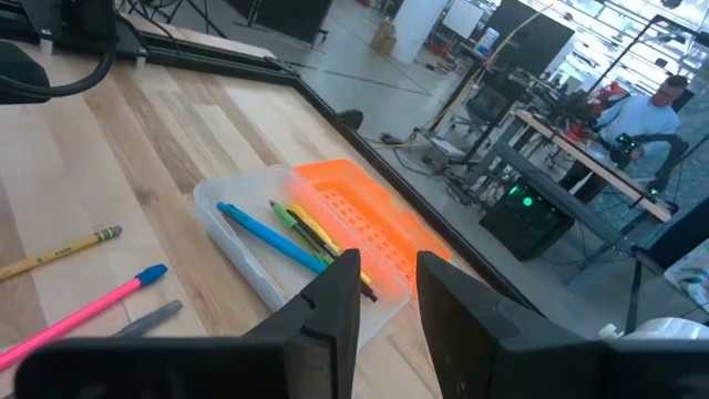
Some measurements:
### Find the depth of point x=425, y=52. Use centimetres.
491.4 centimetres.

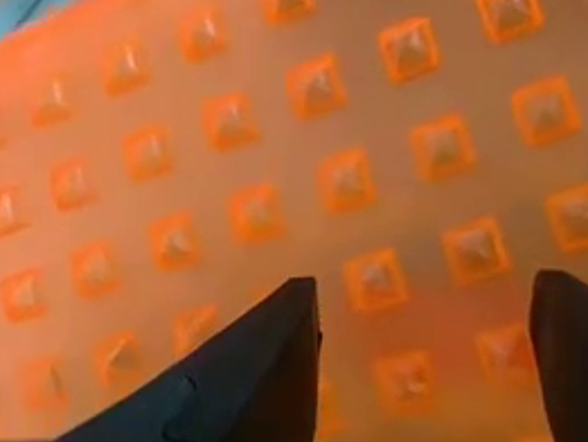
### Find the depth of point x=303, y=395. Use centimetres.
9.0 centimetres.

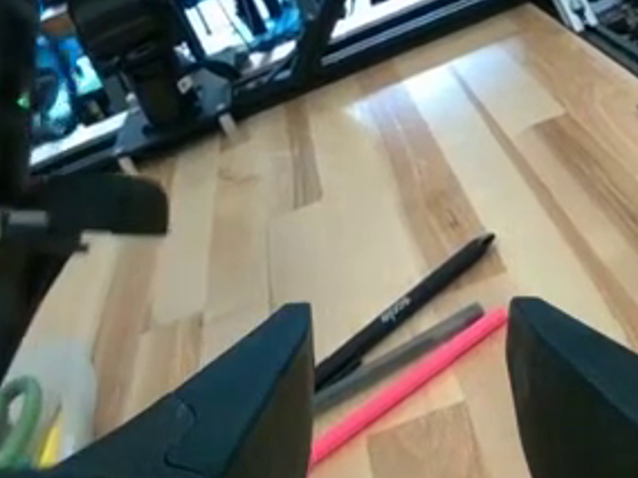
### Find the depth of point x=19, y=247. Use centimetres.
33.6 centimetres.

